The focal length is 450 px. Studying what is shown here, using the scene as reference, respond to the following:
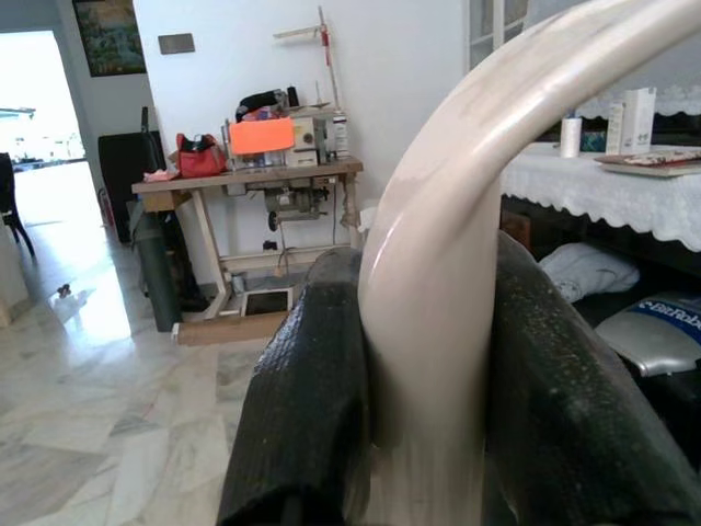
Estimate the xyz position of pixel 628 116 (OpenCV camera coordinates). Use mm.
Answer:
(655, -337, 1042)

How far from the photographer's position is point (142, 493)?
111.7 centimetres

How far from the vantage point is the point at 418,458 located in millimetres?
72

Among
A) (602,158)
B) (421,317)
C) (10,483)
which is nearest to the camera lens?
(421,317)

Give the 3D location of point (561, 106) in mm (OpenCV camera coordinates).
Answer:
(32, -24, 68)

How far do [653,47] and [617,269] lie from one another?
42.25 inches

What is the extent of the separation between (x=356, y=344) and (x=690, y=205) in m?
0.92

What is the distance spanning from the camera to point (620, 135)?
1.07m

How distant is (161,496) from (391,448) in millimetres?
1279

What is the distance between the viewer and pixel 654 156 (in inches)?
34.88

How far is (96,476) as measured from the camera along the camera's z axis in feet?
3.87

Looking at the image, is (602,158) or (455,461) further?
(602,158)

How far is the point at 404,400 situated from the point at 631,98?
1.23 m

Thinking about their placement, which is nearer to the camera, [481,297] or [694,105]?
[481,297]

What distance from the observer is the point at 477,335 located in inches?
2.51

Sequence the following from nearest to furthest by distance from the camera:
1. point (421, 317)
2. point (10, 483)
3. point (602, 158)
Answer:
point (421, 317)
point (602, 158)
point (10, 483)

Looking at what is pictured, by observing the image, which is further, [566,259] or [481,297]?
[566,259]

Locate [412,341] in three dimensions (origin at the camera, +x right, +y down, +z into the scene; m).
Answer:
(0.008, 0.012, 0.062)

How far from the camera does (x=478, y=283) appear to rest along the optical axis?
2.39 inches

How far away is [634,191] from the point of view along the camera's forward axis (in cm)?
87.0

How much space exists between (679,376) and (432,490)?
3.003 feet

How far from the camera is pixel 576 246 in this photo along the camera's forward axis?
3.523 feet
